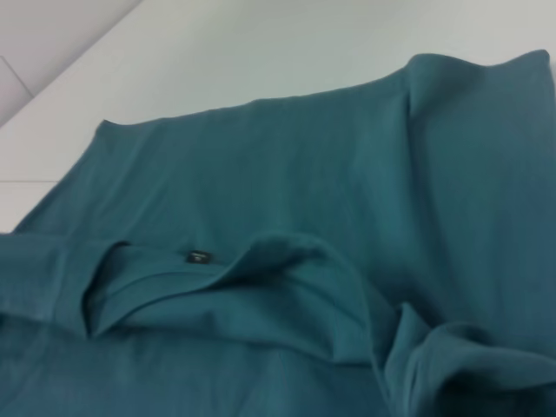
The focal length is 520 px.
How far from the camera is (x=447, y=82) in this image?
1.441 ft

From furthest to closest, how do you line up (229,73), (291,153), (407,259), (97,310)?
(229,73)
(291,153)
(97,310)
(407,259)

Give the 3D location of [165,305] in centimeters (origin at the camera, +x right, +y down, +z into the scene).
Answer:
(-8.1, 6.5, 36.3)

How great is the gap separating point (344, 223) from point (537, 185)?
124 mm

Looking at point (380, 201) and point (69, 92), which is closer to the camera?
point (380, 201)

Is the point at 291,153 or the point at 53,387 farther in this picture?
the point at 291,153

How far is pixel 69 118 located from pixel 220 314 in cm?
53.4

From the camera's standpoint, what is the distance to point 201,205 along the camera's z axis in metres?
0.456

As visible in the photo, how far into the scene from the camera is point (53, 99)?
33.77 inches

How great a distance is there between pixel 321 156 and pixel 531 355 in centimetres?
24.4

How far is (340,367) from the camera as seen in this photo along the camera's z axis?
0.939 feet

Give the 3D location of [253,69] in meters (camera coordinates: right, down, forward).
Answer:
(-0.036, -0.171, 0.638)

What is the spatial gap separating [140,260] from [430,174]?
0.746 feet

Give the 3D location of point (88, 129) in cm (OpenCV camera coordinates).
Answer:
(-25.7, -10.9, 70.1)

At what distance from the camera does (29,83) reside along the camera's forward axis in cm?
88.7

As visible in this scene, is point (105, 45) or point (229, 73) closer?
point (229, 73)

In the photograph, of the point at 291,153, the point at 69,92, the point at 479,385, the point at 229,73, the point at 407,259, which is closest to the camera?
the point at 479,385

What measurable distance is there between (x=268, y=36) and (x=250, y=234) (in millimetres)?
392

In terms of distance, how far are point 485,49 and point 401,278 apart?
10.41 inches

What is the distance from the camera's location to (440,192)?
0.356 m

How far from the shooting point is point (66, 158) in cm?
65.3

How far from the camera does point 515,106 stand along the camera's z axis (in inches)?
15.54

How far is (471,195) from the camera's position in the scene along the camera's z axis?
34.5 centimetres
